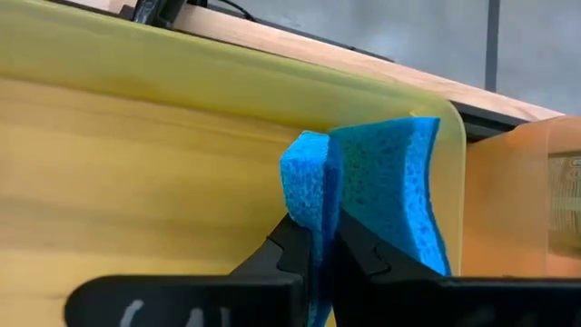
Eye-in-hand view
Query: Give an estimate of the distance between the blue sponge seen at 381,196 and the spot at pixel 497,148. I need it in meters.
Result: ~0.102 meters
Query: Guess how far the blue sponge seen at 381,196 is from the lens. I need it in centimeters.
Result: ~13.1 centimeters
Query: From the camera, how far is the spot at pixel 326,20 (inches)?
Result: ~44.6 inches
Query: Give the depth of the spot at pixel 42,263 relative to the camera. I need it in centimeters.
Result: ~13.4 centimeters
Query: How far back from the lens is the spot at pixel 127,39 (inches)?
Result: ~4.0 inches
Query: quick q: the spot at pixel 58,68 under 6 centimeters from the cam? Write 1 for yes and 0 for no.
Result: 0
